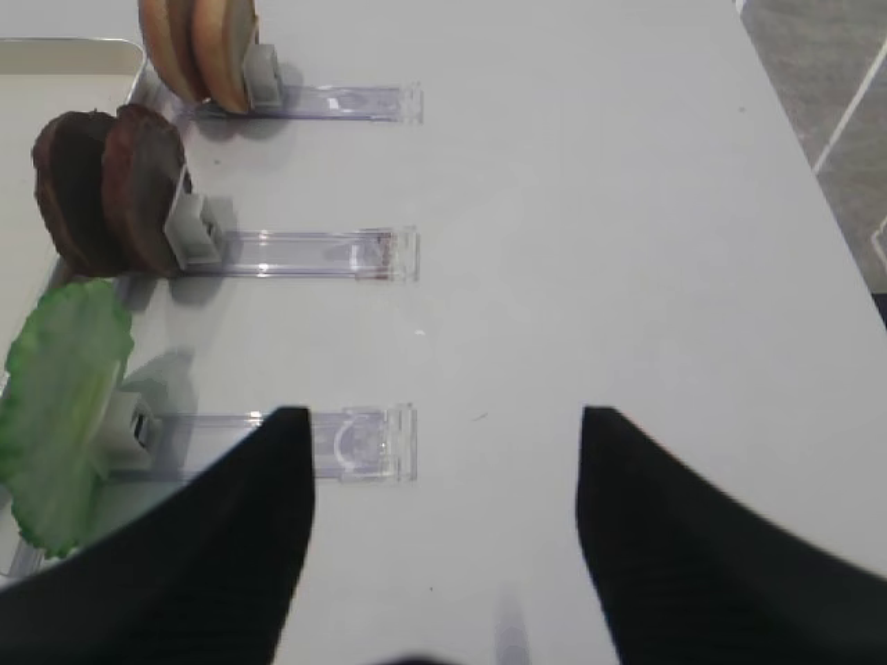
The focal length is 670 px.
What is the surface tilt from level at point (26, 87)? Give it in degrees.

1

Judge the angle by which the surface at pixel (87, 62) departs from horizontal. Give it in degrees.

80

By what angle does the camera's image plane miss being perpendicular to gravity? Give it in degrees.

34

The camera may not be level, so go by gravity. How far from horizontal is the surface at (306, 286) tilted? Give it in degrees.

0

